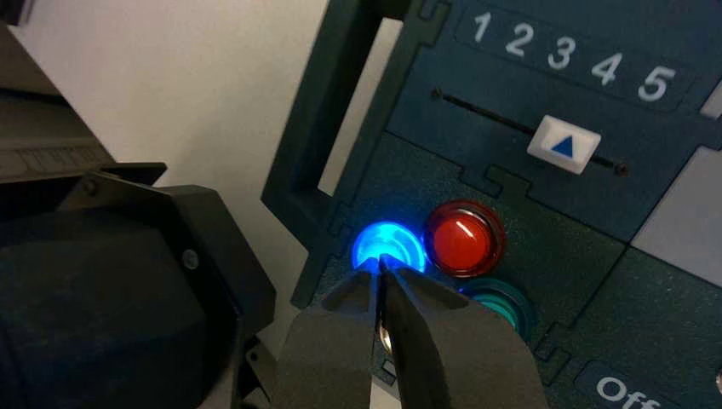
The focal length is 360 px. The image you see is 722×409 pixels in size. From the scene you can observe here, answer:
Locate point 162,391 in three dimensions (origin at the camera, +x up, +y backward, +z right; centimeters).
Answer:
(-8.4, -15.9, -8.7)

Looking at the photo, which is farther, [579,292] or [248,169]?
[248,169]

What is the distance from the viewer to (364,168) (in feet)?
0.527

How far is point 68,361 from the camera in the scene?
12.2 cm

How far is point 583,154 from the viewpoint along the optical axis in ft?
0.375

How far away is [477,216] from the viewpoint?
13.9cm

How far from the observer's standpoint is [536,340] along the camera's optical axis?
0.461 feet

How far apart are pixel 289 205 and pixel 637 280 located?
143 millimetres

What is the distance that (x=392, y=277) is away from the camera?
0.374 ft

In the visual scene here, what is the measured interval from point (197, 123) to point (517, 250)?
10.76 inches

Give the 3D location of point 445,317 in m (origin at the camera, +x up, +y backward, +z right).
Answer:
(-0.027, -0.084, 0.020)

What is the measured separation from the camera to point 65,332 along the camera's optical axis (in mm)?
123

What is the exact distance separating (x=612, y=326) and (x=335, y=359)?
11.4 centimetres

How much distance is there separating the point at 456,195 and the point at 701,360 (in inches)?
3.82

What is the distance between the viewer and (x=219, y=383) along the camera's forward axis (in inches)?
7.50

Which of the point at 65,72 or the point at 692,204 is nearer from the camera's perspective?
the point at 692,204

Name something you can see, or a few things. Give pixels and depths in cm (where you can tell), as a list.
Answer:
- slider [563,146]: 11.6 cm
- blue button [390,243]: 15.2 cm
- teal button [501,303]
- red button [464,238]: 13.9 cm

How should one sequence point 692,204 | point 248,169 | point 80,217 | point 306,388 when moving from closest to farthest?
1. point 306,388
2. point 692,204
3. point 80,217
4. point 248,169
